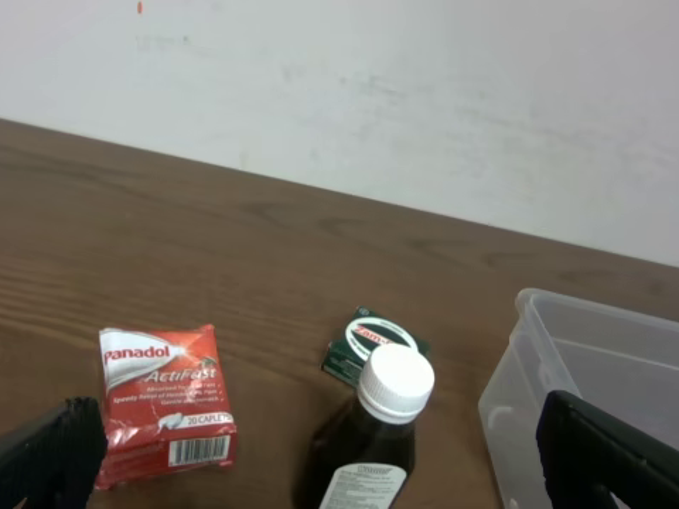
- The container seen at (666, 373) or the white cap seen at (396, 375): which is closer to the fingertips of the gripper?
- The white cap
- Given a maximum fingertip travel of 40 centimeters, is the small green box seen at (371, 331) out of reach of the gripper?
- No
